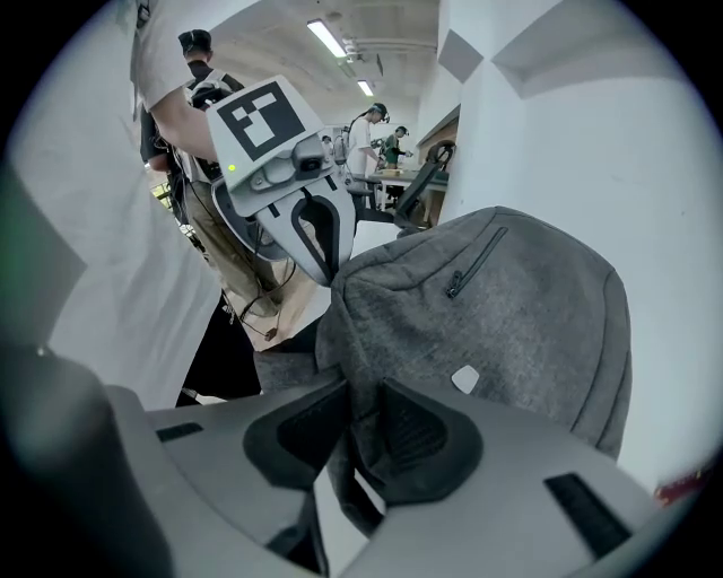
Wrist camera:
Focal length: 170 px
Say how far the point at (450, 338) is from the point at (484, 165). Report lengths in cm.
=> About 94.7cm
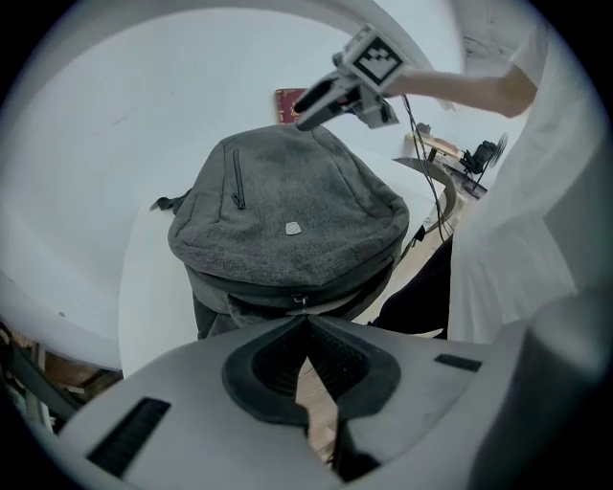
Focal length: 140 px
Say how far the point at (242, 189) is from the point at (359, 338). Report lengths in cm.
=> About 24.8cm
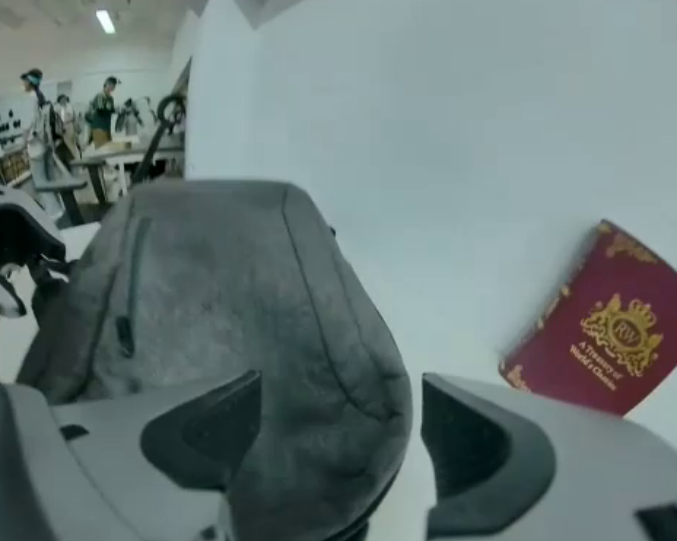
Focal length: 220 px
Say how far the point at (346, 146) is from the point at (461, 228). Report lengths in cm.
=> About 27.9cm
